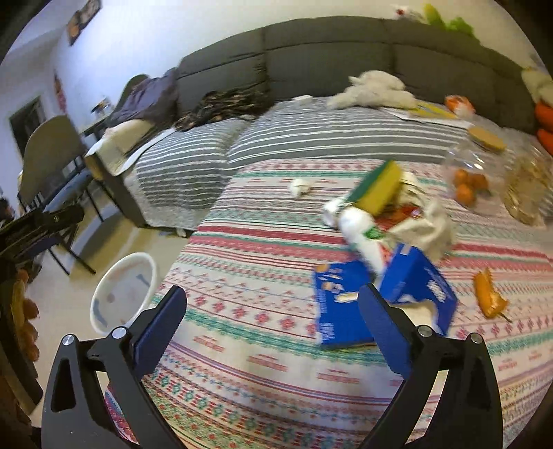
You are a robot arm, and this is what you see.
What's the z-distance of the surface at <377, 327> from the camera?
3.3 in
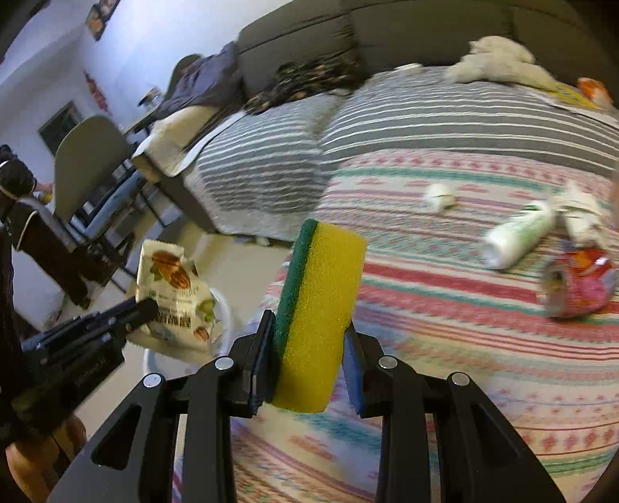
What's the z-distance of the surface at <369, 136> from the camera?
14.7 in
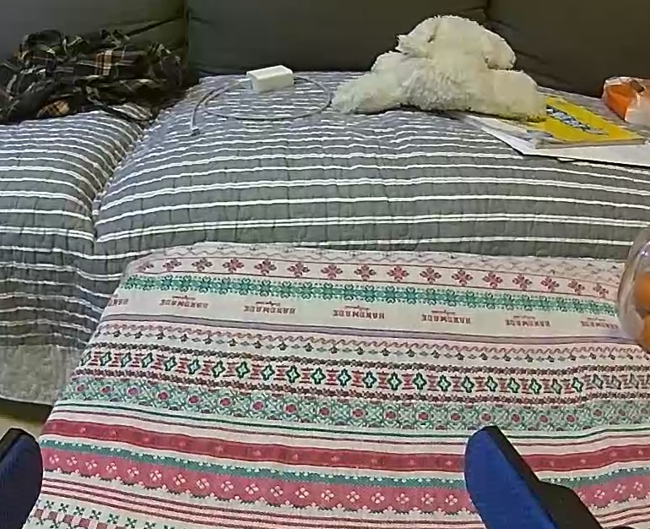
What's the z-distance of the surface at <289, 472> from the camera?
11.4 in
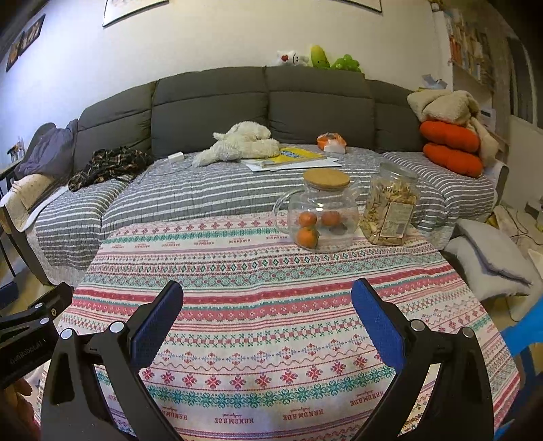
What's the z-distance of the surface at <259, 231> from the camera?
16.6 in
